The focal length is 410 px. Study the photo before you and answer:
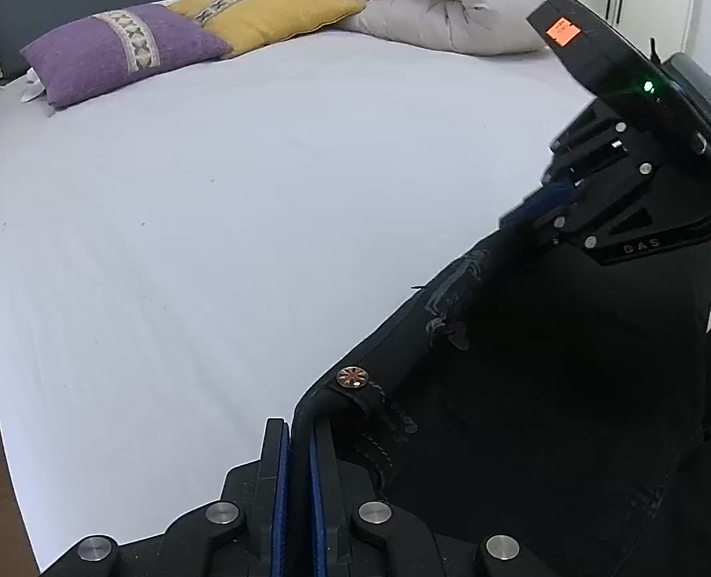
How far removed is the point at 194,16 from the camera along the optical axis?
93.3 centimetres

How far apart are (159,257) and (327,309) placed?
6.54 inches

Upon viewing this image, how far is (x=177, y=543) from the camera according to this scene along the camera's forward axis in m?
0.056

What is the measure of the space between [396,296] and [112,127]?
0.570 meters

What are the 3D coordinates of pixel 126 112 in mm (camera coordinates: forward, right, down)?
(626, -395, -331)

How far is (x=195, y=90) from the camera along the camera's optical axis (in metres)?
0.693

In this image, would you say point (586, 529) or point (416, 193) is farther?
point (416, 193)

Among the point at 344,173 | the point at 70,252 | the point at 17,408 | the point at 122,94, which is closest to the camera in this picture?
the point at 17,408

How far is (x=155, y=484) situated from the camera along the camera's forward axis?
0.209 metres

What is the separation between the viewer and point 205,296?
32.0 centimetres

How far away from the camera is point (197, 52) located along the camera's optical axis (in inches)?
32.06

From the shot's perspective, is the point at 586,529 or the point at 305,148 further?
the point at 305,148

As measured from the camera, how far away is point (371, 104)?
64.0 centimetres

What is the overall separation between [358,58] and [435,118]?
0.384 metres

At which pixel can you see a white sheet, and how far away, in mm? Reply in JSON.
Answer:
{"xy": [242, 216], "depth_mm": 399}

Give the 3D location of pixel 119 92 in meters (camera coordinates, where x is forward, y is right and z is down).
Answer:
(0.729, -0.486, -0.442)

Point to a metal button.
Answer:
(350, 377)

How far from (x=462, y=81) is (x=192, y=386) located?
0.814m

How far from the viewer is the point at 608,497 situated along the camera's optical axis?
0.151 metres
